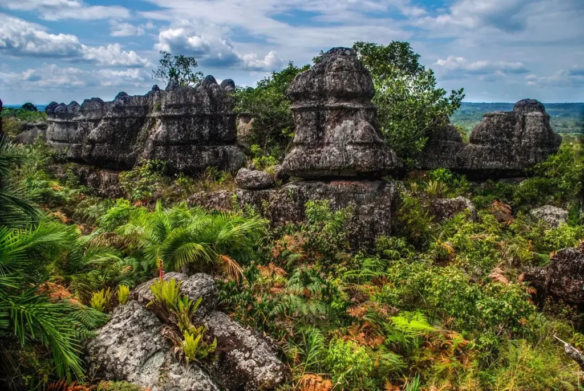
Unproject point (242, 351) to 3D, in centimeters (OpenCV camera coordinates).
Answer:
(-65, 205, 576)

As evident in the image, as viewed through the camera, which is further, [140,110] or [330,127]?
[140,110]

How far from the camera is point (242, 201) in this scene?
1024 cm

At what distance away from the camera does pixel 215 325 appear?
609 cm

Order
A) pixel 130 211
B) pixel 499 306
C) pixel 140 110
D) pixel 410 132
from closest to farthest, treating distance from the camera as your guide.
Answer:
pixel 499 306, pixel 130 211, pixel 410 132, pixel 140 110

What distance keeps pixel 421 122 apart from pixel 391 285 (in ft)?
23.1

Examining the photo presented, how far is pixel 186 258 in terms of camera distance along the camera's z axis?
7469 mm

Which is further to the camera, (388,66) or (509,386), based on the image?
(388,66)

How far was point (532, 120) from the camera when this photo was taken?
1262cm

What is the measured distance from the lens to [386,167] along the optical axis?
941cm

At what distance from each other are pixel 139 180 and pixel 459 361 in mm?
9803

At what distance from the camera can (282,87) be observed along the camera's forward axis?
1625 centimetres

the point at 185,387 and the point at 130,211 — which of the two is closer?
the point at 185,387

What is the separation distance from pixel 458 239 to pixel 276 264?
11.8ft

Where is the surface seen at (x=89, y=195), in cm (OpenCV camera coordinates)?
(-634, -1, 1377)

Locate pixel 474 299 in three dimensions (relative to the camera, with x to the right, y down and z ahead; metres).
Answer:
(2.54, 1.45, 6.11)

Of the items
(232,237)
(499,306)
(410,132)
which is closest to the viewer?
(499,306)

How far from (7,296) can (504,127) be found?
1279cm

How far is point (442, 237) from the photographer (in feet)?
30.8

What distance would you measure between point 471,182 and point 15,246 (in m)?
11.9

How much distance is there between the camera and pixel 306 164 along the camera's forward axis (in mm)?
9680

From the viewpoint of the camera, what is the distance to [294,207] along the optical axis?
9.70 metres

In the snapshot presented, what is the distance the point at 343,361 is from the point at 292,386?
731mm
